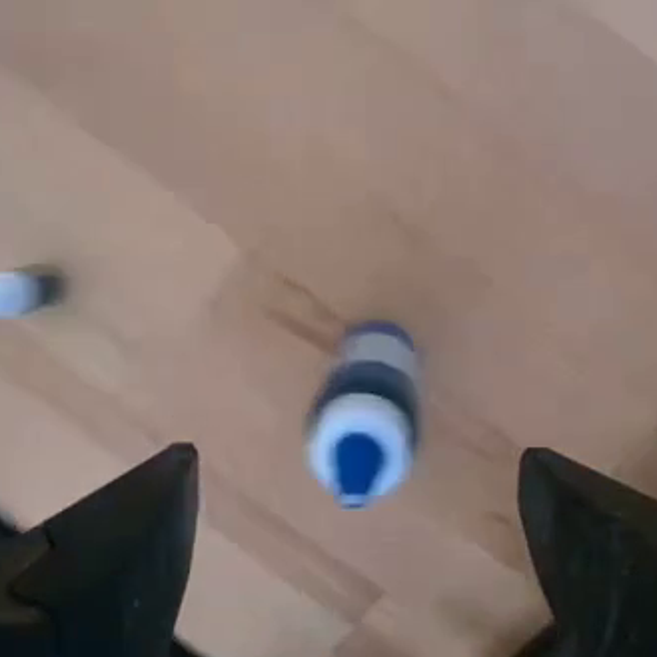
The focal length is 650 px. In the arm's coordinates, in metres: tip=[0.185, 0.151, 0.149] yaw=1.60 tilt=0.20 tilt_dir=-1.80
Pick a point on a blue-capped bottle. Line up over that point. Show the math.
Blue-capped bottle: pixel (360, 416)
Where the gripper would land: (403, 282)
Gap right in the picture ≈ -0.007 m
Gap up in the picture ≈ -0.020 m
Picture right, in the arm's axes = (cos(yaw), sin(yaw)) = (cos(1.60), sin(1.60)) = (-0.029, 1.000)
Picture up, in the arm's axes = (-sin(yaw), cos(yaw)) = (-1.000, -0.029)
Move = gap right * picture right + gap up * picture up = -0.007 * (-0.029, 1.000) + (-0.020) * (-1.000, -0.029) = (0.020, -0.006) m
Goal = tip + move = (0.185, 0.151) + (0.020, -0.006) = (0.205, 0.145) m
Distance to move = sqrt(0.020^2 + (-0.006)^2) = 0.021 m
Lined up to begin with (within 0.02 m)? 0.021 >= 0.02, so no
